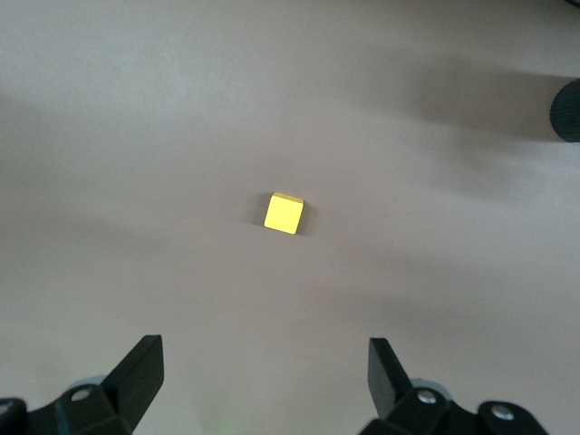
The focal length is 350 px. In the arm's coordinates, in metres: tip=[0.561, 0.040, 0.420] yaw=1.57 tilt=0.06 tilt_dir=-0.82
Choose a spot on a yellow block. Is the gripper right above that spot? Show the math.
Yellow block: at (285, 208)
Where the gripper would land: (294, 218)
Offset right in the image ≈ -0.014 m
Offset up in the image ≈ 0.016 m
Image right, in the arm's axes = (cos(yaw), sin(yaw)) = (cos(1.57), sin(1.57)) = (0.001, 1.000)
Image up, in the arm's axes = (-sin(yaw), cos(yaw)) = (-1.000, 0.001)
Move = offset right × image right + offset up × image up = -0.014 × (0.001, 1.000) + 0.016 × (-1.000, 0.001) = (-0.016, -0.014) m
New position = tip + move = (0.561, 0.040) + (-0.016, -0.014) = (0.545, 0.026) m
Distance to move = √((-0.016)² + (-0.014)²) = 0.021 m
Lined up (within 0.02 m)? 0.021 ≥ 0.02, so no
